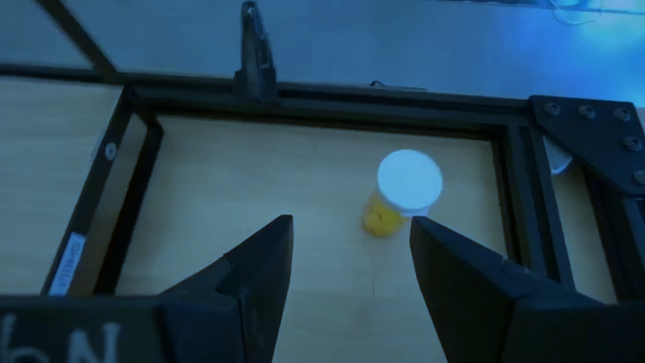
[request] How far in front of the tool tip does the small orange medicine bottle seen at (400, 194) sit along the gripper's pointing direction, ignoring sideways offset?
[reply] approximately 2.2 centimeters
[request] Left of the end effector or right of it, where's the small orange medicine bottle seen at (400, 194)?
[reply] right
